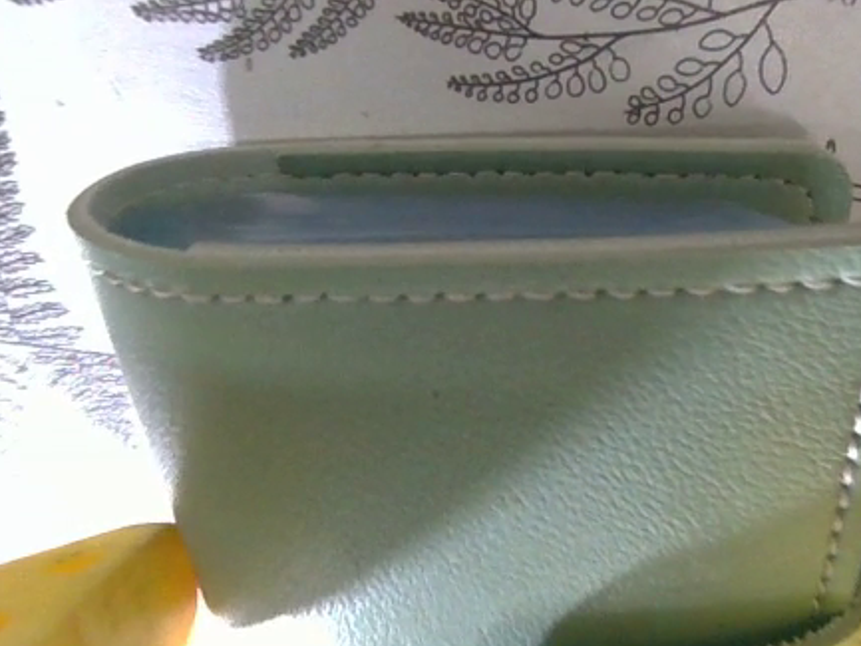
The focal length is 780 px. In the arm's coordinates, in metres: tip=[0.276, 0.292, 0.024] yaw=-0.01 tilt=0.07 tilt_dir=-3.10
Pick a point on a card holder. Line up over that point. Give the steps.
Card holder: pixel (517, 442)
Spot straight below the gripper: (512, 557)
Offset right in the image ≈ 0.002 m
Offset up in the image ≈ 0.028 m
Image right, in the arm's axes = (cos(yaw), sin(yaw)) = (cos(-0.01), sin(-0.01)) = (1.000, -0.010)
Image up, in the arm's axes = (-sin(yaw), cos(yaw)) = (0.010, 1.000)
Move = offset right × image right + offset up × image up = 0.002 × (1.000, -0.010) + 0.028 × (0.010, 1.000) = (0.002, 0.028) m
New position = tip + move = (0.276, 0.292) + (0.002, 0.028) = (0.278, 0.320) m
Distance to move = √(0.002² + 0.028²) = 0.028 m
Lined up before the move (within 0.02 m)? 0.028 ≥ 0.02, so no
